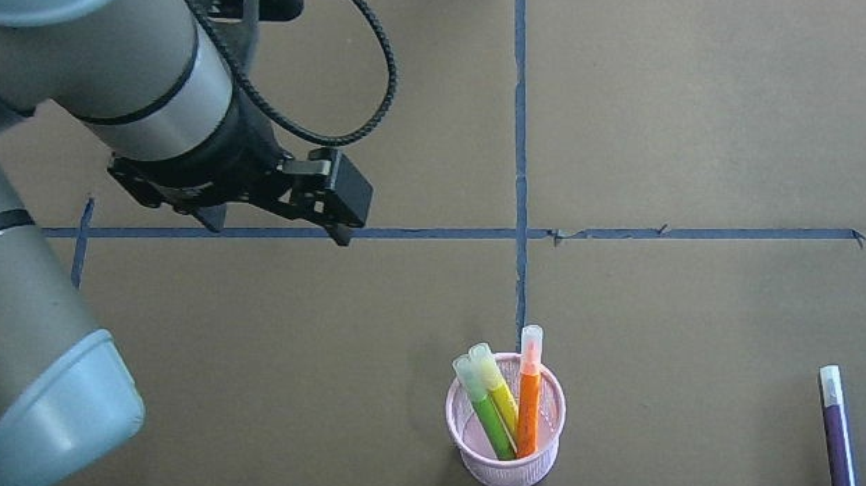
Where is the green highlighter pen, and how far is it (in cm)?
(466, 371), 73.7 cm
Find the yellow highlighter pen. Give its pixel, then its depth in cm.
(492, 374), 74.7 cm
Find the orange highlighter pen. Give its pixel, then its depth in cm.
(528, 365), 73.8 cm
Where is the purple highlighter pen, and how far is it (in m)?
(833, 390), 0.837 m
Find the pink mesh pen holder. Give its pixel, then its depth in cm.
(551, 393), 75.7 cm
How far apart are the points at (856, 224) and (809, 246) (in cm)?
5.0
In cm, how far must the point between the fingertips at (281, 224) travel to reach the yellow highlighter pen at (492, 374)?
19.3
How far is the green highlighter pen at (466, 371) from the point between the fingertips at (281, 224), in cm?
17.3
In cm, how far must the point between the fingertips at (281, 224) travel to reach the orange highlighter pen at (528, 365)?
20.8
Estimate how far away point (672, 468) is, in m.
0.82
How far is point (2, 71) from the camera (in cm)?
39.1
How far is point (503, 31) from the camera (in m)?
0.98
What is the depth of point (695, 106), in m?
0.94
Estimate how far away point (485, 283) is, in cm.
88.0
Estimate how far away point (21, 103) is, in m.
0.41
